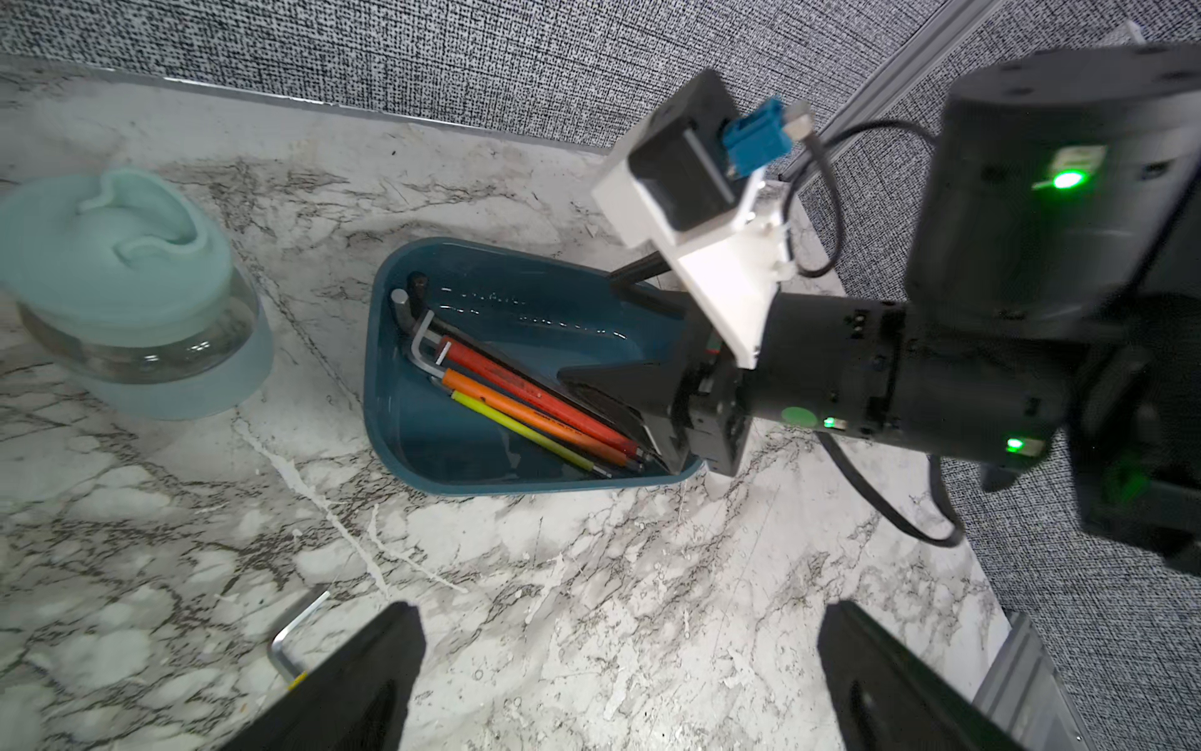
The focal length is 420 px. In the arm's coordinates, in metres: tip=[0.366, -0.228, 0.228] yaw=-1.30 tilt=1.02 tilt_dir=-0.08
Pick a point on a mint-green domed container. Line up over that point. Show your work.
Mint-green domed container: pixel (139, 306)
Where the gripper would land: (445, 610)
Gap right in the image ~ -0.146 m
Gap up in the image ~ 0.101 m
Image right, in the arm's axes = (cos(yaw), sin(yaw)) = (cos(-1.30), sin(-1.30)) = (0.267, -0.964)
Image up, in the arm's axes = (-sin(yaw), cos(yaw)) = (0.964, 0.267)
Move = gap right * image right + gap up * image up = -0.146 * (0.267, -0.964) + 0.101 * (0.964, 0.267) = (0.058, 0.168) m
New position = tip + move = (0.366, -0.228) + (0.058, 0.168) = (0.424, -0.060) m
Distance to move = sqrt(0.058**2 + 0.168**2) = 0.178 m
Lined up already (within 0.02 m)? 0.178 >= 0.02, so no
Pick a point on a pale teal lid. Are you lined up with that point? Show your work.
Pale teal lid: pixel (114, 256)
Where the gripper would land: (445, 610)
Gap right in the image ~ -0.157 m
Gap up in the image ~ 0.114 m
Image right, in the arm's axes = (cos(yaw), sin(yaw)) = (cos(-1.30), sin(-1.30)) = (0.267, -0.964)
Image up, in the arm's axes = (-sin(yaw), cos(yaw)) = (0.964, 0.267)
Move = gap right * image right + gap up * image up = -0.157 * (0.267, -0.964) + 0.114 * (0.964, 0.267) = (0.068, 0.182) m
New position = tip + move = (0.366, -0.228) + (0.068, 0.182) = (0.434, -0.046) m
Distance to move = sqrt(0.068**2 + 0.182**2) = 0.194 m
Lined up (within 0.02 m)? 0.194 >= 0.02, so no
